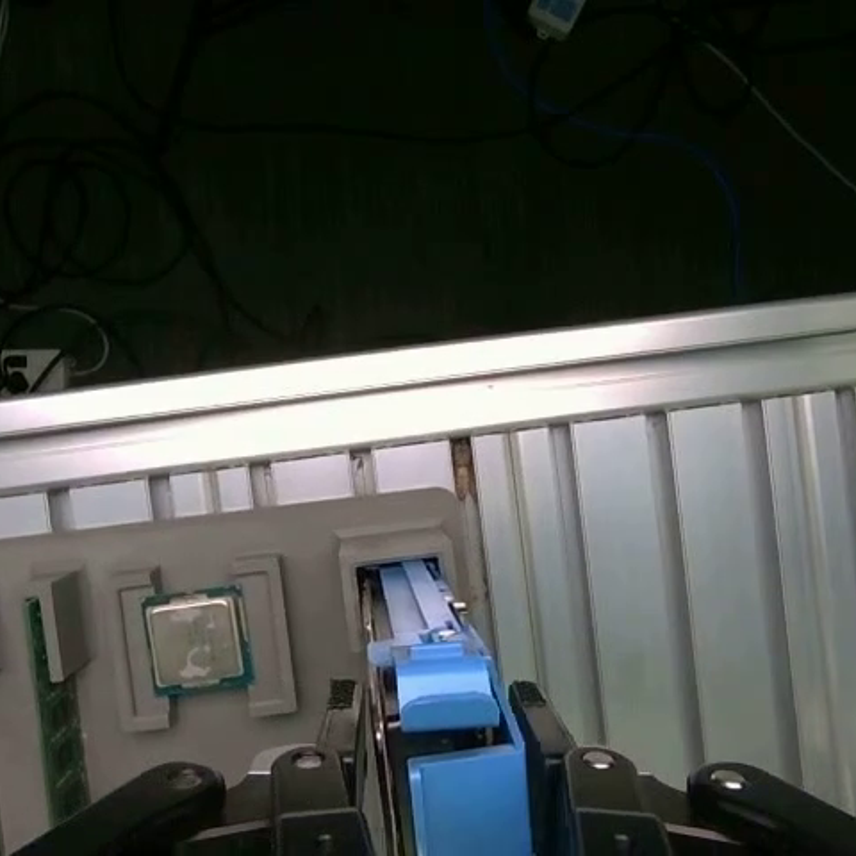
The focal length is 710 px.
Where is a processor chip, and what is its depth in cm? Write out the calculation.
Position in the image: (197, 633)
Opposite edges: (191, 593), (204, 688)
Apparent size = √((204 − 191)² + (688 − 593)²) = 96 px
Real size ≈ 3.6 cm
Distance from the camera = focal length × real size / apparent size = 710 × 3.6 / 96 = 26.6 cm
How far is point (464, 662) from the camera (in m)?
0.137
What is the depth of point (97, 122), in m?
1.091
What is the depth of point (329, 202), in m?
1.105
